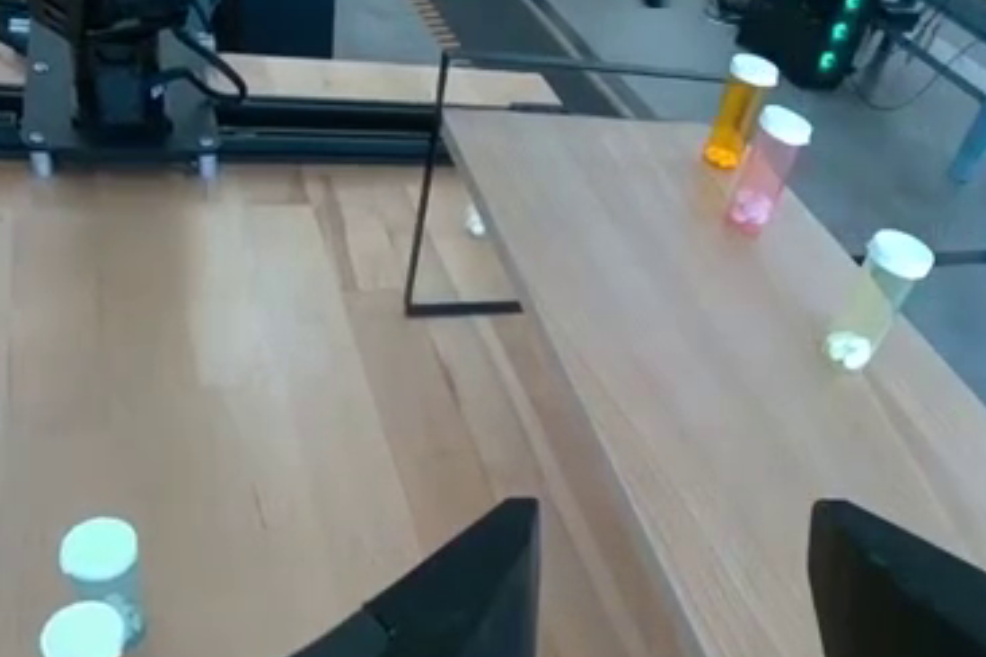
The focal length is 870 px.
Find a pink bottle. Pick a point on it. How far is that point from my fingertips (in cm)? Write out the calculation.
Where the fingertips would meet: pixel (672, 548), depth ≈ 10.9 cm
Pink bottle: pixel (785, 127), depth ≈ 43.9 cm
Ahead = object depth - fingertip depth = 43.9 - 10.9 = 33.0 cm
Right of the fingertips ≈ 9.0 cm
Down from the fingertips ≈ -15.8 cm
Distance = √(ahead² + right² + down²) = √(33.0² + 9.0² + (-15.8)²) = 37.7 cm
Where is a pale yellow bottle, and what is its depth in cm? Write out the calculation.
Pixel: (898, 262)
Opposite edges: (830, 360), (911, 239)
Size in the image = √((911 - 830)² + (360 - 239)²) = 146 px
Physical size ≈ 6.5 cm
Depth = focal length · physical size / size in the image = 870 · 6.5 / 146 = 38.7 cm
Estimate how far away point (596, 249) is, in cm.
42.4
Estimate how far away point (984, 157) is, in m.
3.57
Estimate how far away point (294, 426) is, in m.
0.49
